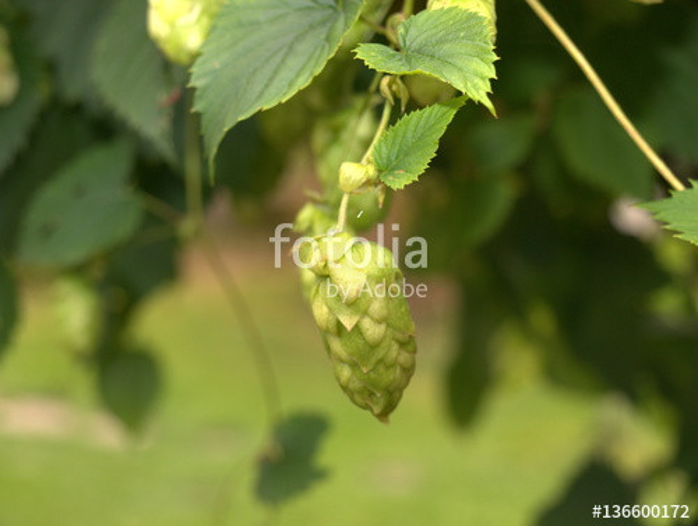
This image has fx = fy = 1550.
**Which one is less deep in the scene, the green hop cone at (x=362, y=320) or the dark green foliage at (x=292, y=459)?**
The green hop cone

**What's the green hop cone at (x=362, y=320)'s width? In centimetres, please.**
2.3cm

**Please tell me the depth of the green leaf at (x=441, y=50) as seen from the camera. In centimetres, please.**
38.1cm

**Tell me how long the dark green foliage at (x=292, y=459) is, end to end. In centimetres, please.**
3.8cm

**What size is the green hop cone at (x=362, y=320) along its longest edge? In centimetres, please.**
4.7cm

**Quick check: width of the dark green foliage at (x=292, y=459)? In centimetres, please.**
2.4cm

